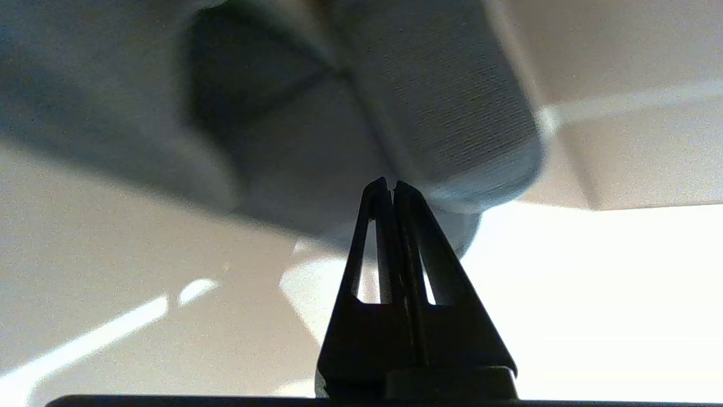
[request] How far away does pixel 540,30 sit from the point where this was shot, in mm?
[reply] 209 mm.
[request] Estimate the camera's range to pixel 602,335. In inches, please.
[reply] 12.7 in.
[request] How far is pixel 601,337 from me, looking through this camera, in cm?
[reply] 32.1 cm.
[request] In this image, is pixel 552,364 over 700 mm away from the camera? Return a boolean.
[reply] False
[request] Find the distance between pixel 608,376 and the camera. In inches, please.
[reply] 12.6 in.
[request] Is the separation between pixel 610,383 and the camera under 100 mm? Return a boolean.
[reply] False
